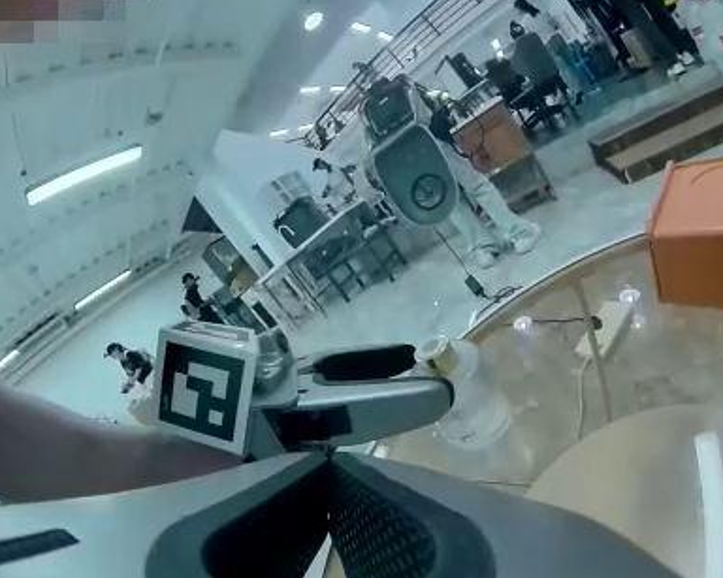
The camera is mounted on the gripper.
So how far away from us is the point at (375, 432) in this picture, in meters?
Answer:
Approximately 0.16 m.
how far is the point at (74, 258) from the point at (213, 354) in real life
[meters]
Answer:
The distance is about 5.20 m.
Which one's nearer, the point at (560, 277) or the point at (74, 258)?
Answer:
Going with the point at (560, 277).
